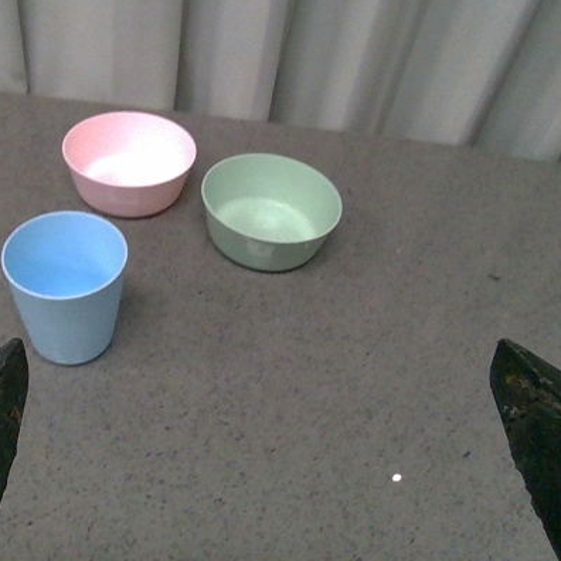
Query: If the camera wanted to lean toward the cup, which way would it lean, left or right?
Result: Left.
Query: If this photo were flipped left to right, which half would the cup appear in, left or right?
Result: Right.
